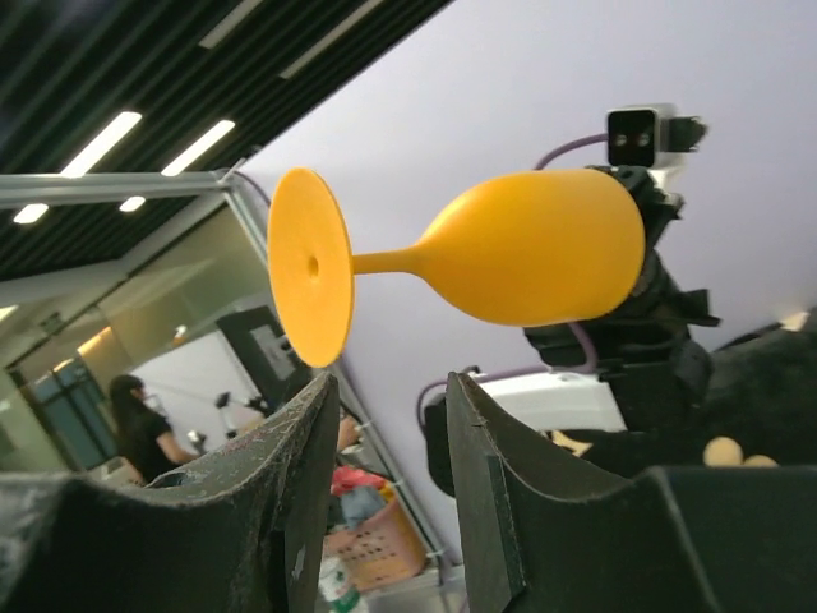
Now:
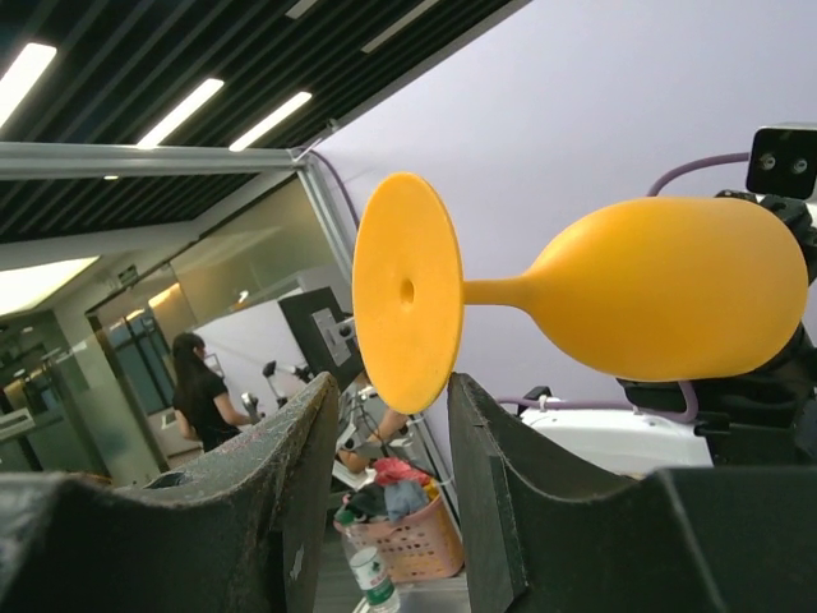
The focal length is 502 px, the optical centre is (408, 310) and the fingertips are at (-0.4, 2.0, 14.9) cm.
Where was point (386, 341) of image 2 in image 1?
[301, 312]
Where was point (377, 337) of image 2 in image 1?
[294, 309]
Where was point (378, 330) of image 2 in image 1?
[294, 303]
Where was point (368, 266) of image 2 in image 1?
[280, 248]
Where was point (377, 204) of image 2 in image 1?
[281, 196]
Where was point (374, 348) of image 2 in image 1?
[293, 319]
